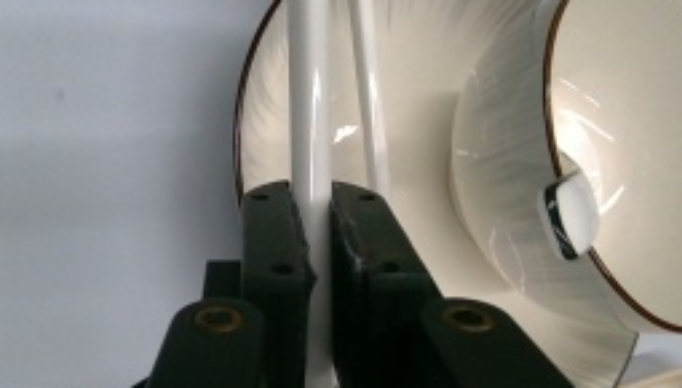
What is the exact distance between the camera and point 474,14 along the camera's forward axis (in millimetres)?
243

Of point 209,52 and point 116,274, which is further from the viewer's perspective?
point 209,52

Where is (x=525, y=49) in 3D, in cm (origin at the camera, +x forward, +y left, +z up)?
(17.2, -5.0, 4.0)

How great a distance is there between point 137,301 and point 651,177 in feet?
0.623

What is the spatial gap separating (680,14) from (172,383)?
0.712 feet

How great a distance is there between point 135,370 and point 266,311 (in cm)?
10.2

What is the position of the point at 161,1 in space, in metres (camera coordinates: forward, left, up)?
(0.191, 0.060, 0.064)

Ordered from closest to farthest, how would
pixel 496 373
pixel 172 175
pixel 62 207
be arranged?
1. pixel 496 373
2. pixel 62 207
3. pixel 172 175

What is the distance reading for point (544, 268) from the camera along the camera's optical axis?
17.2 centimetres

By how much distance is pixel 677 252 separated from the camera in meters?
0.215

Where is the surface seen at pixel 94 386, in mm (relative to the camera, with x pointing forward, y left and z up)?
(151, 68, -53)

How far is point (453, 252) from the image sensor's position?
223 millimetres

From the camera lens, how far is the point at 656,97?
0.754 ft

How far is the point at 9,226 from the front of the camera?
0.149 m

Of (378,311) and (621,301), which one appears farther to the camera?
(621,301)

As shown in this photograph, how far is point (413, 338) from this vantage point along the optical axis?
3.03 inches

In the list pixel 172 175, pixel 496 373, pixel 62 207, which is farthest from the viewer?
pixel 172 175

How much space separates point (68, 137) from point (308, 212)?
0.325 ft

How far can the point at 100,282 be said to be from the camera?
0.159 m

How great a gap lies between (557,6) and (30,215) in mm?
157

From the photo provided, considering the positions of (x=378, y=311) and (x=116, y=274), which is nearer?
(x=378, y=311)

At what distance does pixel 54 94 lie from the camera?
0.541 feet

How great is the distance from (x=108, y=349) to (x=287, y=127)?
0.299 ft
